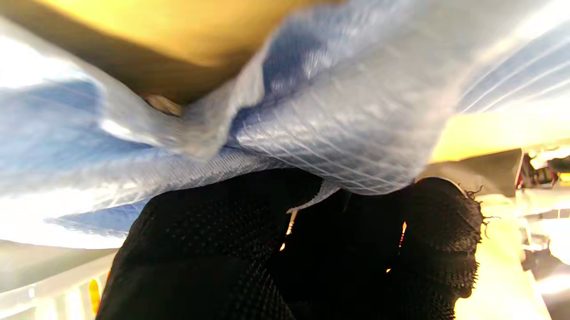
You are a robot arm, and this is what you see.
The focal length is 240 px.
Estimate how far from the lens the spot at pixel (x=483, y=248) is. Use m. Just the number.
0.525
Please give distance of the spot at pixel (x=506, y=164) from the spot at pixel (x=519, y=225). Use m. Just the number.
0.136
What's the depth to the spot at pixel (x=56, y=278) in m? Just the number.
0.147
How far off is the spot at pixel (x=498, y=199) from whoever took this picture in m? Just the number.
0.530
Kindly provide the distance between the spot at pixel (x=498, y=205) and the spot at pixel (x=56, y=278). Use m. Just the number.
0.731
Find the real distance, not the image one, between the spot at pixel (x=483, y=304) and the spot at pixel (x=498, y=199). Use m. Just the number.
0.222
